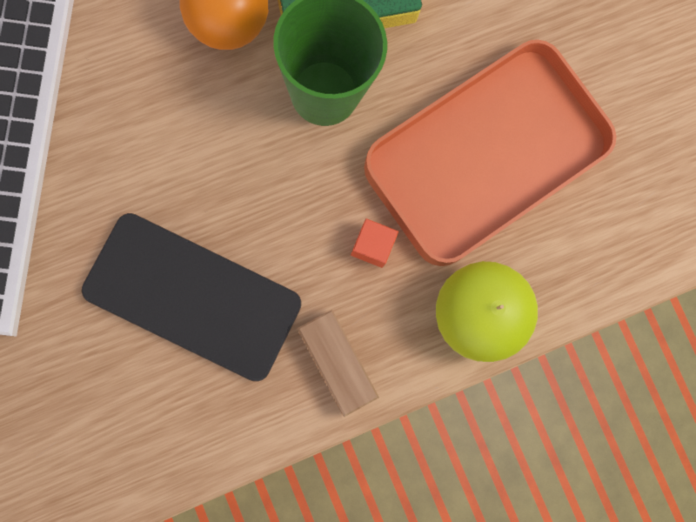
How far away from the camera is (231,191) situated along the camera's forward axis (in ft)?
2.02

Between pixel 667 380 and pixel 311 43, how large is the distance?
1.19 m

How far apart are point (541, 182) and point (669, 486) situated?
3.556ft

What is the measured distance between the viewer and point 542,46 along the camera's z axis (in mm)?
632

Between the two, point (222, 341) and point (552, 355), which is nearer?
point (222, 341)

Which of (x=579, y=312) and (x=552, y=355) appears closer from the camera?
(x=579, y=312)

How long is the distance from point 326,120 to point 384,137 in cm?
4.6

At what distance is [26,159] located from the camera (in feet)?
1.94

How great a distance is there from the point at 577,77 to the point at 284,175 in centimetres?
24.3

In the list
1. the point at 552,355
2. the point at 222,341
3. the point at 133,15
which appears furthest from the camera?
the point at 552,355

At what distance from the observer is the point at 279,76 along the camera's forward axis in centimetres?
63.1

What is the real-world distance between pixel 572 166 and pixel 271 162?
0.24 metres

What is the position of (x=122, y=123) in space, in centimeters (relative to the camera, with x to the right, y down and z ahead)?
(-17.5, -10.6, 61.6)

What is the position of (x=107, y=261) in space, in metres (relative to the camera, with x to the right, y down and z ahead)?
(-0.179, 0.000, 0.593)

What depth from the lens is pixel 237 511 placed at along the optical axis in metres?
1.43

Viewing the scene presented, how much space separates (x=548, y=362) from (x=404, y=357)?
96.7cm

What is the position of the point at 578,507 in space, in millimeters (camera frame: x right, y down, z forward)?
(426, 457, 1472)

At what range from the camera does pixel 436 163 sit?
62.7 centimetres

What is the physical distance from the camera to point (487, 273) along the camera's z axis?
560 millimetres

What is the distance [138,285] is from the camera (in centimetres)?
59.2

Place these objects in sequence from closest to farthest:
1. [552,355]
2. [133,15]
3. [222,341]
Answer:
[222,341] → [133,15] → [552,355]

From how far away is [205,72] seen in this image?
2.057 feet
